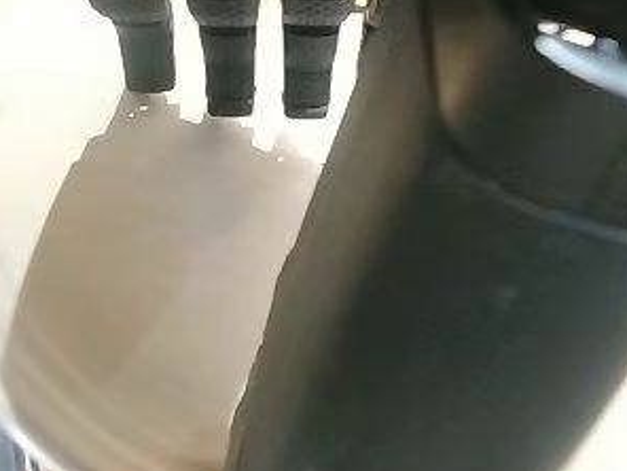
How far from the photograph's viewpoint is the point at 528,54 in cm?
4.7

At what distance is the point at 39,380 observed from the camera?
11.7 centimetres

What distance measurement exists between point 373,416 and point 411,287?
17 mm

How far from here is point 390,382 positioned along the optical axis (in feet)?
0.21

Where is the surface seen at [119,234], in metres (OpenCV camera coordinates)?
(-0.044, 0.000, 0.147)

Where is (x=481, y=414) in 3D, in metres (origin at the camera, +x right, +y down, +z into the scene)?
(0.016, 0.017, 0.066)

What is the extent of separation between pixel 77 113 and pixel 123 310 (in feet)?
0.18

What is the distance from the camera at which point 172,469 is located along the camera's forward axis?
4.62 inches

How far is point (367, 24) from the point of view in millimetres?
128

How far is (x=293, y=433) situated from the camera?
2.88 inches

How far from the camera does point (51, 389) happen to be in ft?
0.38

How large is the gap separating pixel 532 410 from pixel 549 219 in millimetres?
22

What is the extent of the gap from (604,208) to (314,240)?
29mm

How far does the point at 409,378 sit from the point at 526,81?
31 mm

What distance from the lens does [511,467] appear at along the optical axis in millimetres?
70

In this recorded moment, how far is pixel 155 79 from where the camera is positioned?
0.498 feet

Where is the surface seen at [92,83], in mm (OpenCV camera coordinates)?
(-59, -40, 166)
